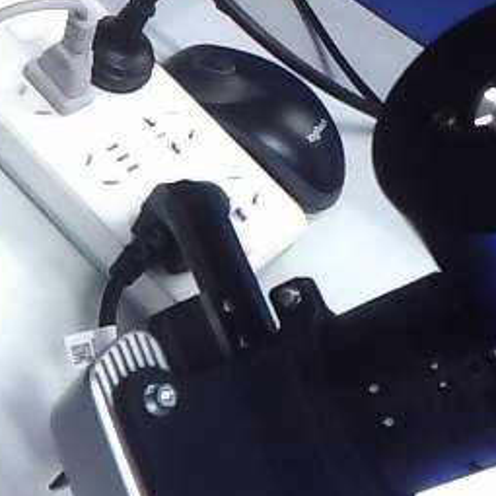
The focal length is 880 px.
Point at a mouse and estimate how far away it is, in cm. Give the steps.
Position in the image: (257, 121)
Opposite edges: (204, 45), (341, 183)
Apparent span = sqrt((341 - 204)**2 + (183 - 45)**2) = 194 px
True span ~ 9.8 cm
Distance = focal length * true span / apparent span = 880 * 9.8 / 194 = 44.5 cm
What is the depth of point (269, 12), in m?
0.605
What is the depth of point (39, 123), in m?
0.371
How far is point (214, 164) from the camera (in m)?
0.400
